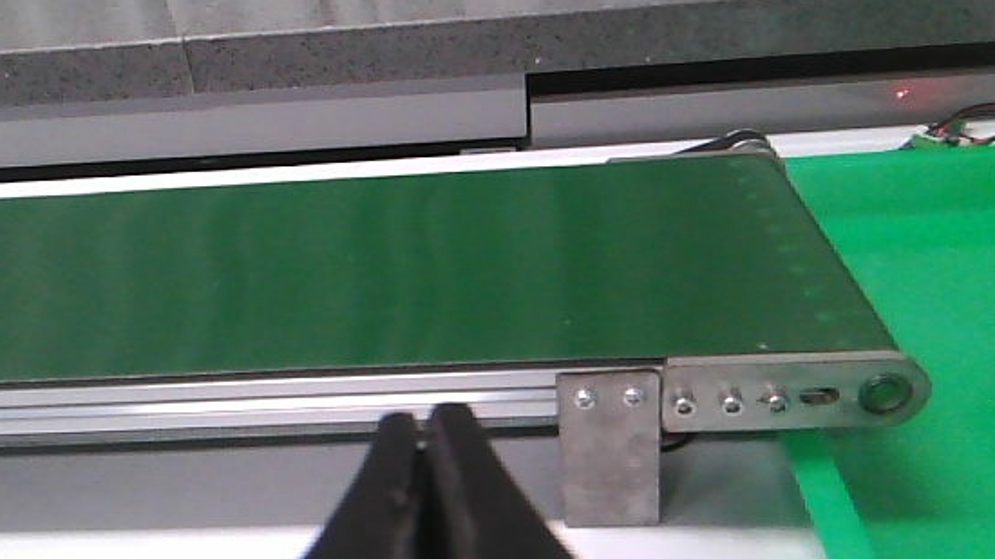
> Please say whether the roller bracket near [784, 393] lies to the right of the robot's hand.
yep
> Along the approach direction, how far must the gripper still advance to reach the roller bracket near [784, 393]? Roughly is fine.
150mm
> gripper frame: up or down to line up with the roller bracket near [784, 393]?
down
